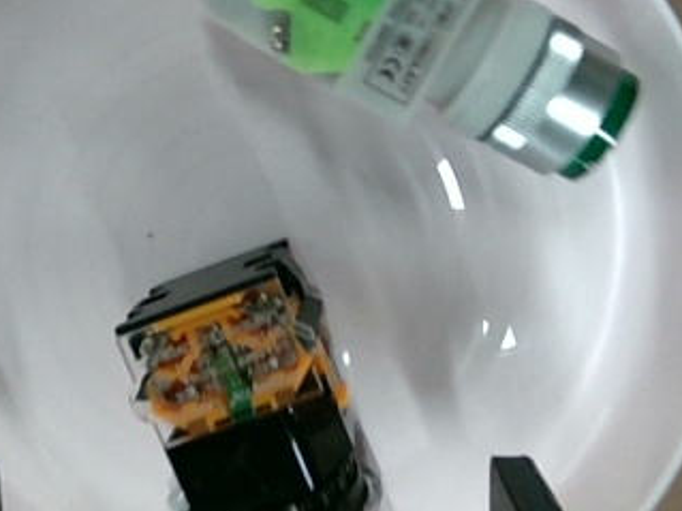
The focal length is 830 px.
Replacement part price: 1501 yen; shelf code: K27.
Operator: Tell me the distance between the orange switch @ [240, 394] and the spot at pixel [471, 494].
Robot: ~2.5 inches
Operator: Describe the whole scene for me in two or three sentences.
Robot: A glossy white dish holds two electrical parts that look like panel switches. The one at the top has a bright green section, a printed label and a silver collar with a dark green end, while the lower one is black with an orange section behind clear plastic. A dark shape pokes in at the bottom edge, and light reflects off the dish.
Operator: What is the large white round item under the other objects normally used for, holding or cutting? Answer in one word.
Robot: Holding
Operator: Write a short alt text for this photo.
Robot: Two electrical components lie in a shiny white dish, seen from above.
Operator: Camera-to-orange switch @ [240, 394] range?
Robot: Maybe 6.2 inches.
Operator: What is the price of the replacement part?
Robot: The replacement part costs 1501 yen.
